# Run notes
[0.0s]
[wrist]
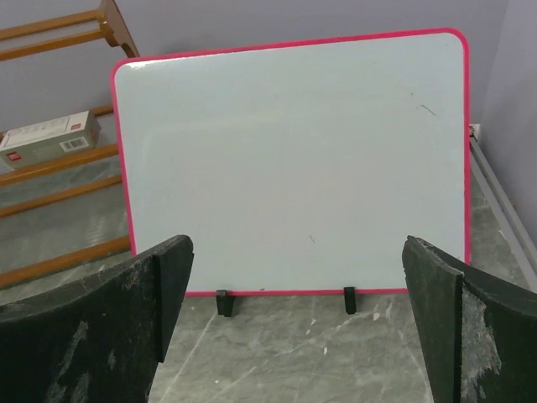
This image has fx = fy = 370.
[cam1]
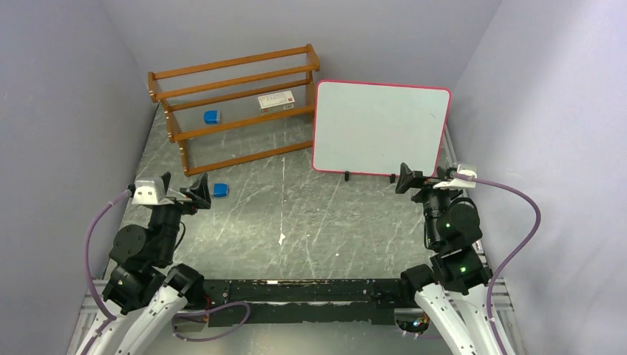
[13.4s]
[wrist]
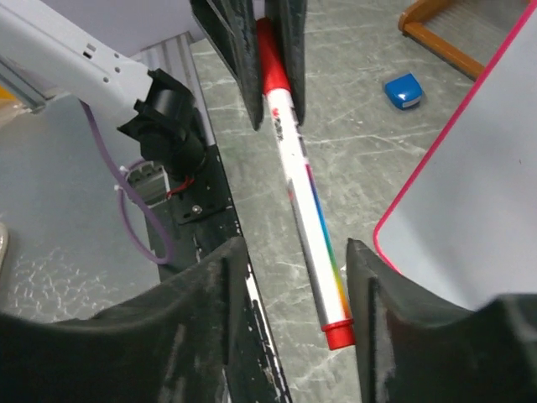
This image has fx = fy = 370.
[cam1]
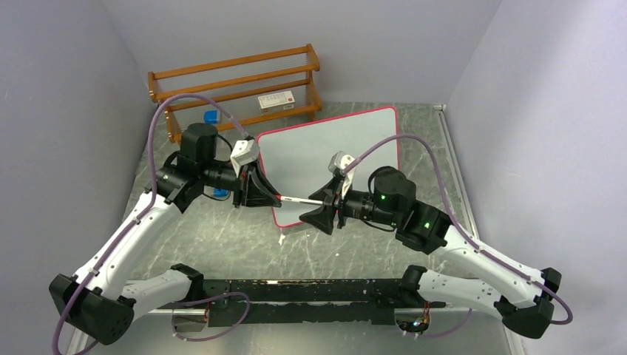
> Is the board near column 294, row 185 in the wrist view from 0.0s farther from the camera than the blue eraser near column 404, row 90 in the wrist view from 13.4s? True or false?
False
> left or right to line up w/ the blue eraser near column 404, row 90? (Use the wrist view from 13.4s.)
Right
